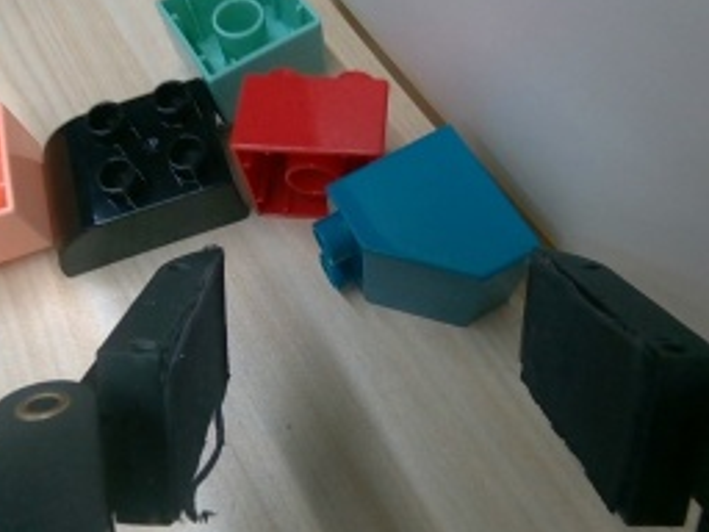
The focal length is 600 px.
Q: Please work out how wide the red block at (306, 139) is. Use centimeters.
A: Maybe 3.1 centimeters.
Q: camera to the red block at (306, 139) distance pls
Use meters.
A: I'd estimate 0.122 meters.
